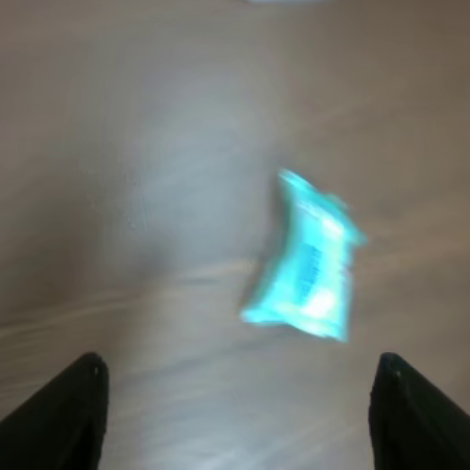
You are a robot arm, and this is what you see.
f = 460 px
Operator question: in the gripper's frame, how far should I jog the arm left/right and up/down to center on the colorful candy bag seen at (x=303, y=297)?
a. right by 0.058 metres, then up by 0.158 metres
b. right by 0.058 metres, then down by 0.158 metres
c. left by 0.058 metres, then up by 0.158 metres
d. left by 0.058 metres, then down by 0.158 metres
b. right by 0.058 metres, then down by 0.158 metres
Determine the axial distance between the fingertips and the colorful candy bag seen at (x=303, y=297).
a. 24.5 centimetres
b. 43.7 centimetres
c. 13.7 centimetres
a. 24.5 centimetres
